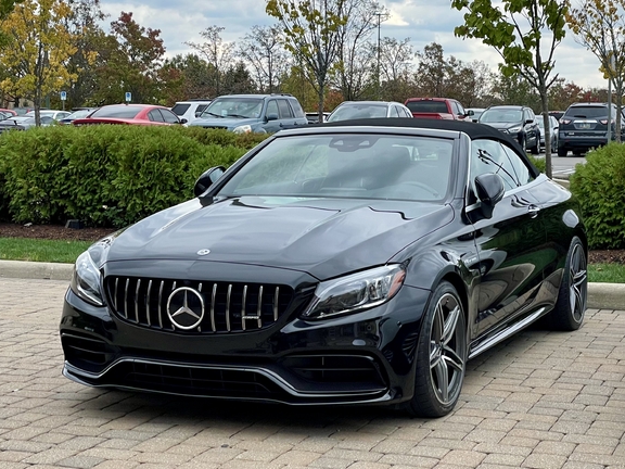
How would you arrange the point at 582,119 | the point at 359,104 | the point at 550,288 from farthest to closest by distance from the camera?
1. the point at 582,119
2. the point at 359,104
3. the point at 550,288

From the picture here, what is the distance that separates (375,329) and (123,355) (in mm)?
1282

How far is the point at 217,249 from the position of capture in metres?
5.44

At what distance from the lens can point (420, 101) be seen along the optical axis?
36972mm

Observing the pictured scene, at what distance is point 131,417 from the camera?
5644mm

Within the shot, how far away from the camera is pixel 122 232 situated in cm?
607

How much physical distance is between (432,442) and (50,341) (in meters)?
3.51

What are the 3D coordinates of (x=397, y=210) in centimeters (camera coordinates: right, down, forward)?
(47, -14, 604)

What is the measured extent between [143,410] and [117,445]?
682 mm

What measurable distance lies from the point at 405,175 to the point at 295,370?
5.87 feet

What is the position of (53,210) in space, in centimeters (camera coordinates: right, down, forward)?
(-334, -32, 1403)

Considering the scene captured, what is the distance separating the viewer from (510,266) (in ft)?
21.8

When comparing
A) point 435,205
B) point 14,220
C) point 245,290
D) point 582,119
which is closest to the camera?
point 245,290

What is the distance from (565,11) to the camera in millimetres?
14191

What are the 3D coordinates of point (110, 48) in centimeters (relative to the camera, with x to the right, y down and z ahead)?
(-1281, -1178, 6880)

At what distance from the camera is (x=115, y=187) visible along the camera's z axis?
1346 cm

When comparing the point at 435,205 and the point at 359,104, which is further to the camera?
the point at 359,104

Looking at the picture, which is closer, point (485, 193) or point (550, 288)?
point (485, 193)

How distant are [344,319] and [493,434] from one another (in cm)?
95

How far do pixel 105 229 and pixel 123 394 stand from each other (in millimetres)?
7827

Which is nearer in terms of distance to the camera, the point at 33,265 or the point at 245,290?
the point at 245,290

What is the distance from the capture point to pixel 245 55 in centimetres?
5897

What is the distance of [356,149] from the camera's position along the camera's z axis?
6766 mm
